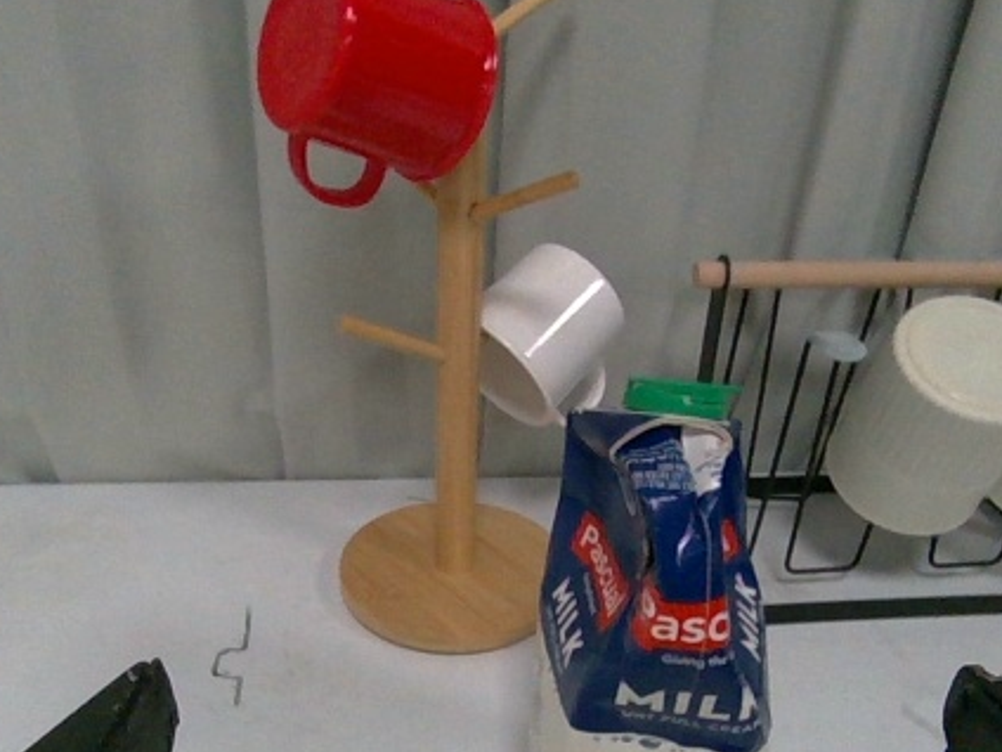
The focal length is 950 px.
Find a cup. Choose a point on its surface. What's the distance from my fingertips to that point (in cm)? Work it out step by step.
Where the fingertips would meet: at (538, 672), depth ≈ 10.2 cm
Cup: at (374, 62), depth ≈ 32.9 cm
Ahead = object depth - fingertip depth = 32.9 - 10.2 = 22.7 cm
Right of the fingertips ≈ -3.7 cm
Down from the fingertips ≈ -16.5 cm
Distance = √(ahead² + right² + down²) = √(22.7² + (-3.7)² + (-16.5)²) = 28.3 cm
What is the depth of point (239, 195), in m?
0.49
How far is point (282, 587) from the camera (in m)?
0.52
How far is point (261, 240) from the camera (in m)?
0.51
